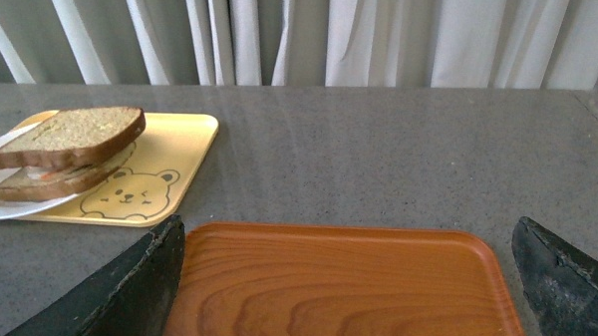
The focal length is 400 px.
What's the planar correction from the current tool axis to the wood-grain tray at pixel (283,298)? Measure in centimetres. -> Left: 3.7 cm; down: 22.7 cm.
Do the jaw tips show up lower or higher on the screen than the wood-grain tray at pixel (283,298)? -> Higher.
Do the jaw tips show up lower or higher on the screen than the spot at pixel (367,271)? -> Higher.
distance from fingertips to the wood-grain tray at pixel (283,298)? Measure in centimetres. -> Roughly 27.7 cm.
